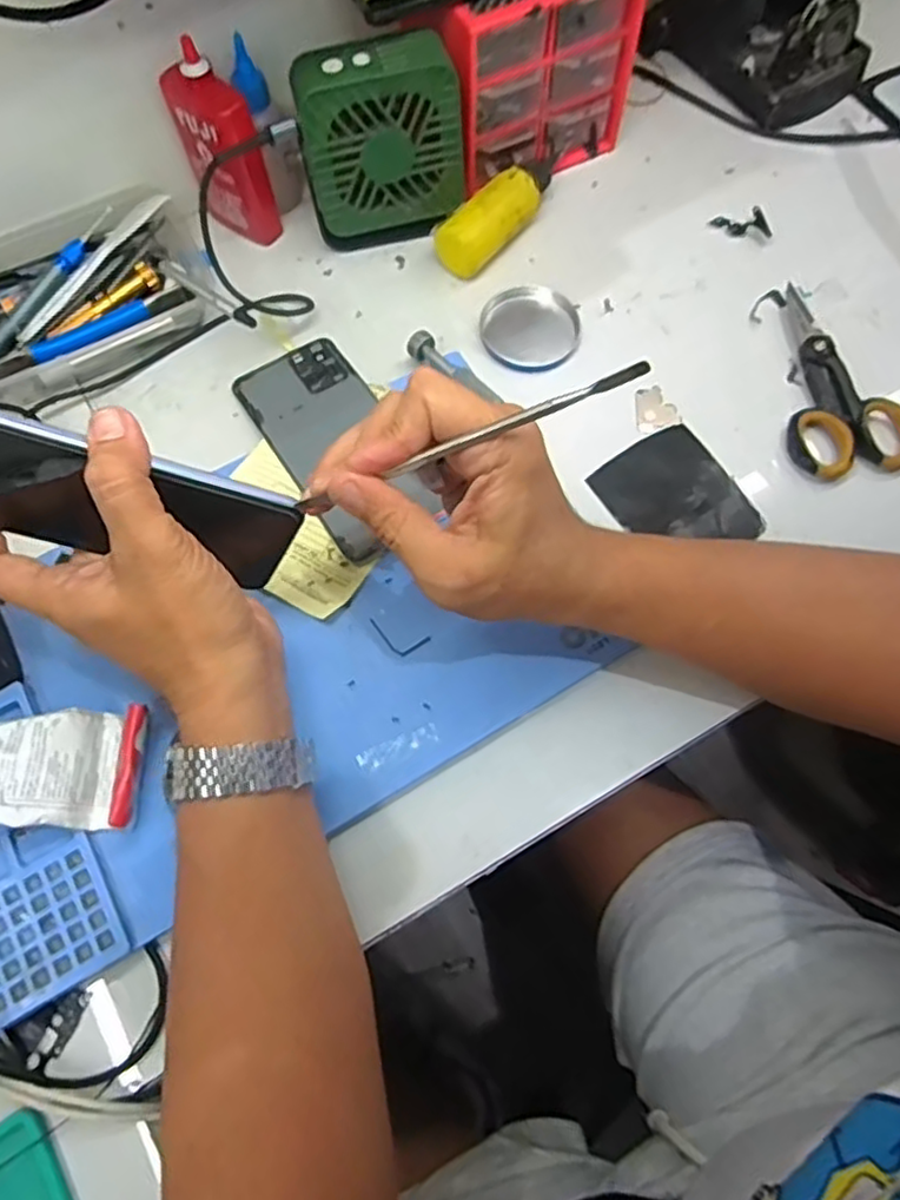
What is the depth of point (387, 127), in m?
0.46
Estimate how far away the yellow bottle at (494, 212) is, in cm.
51.2
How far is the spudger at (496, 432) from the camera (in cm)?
30.2
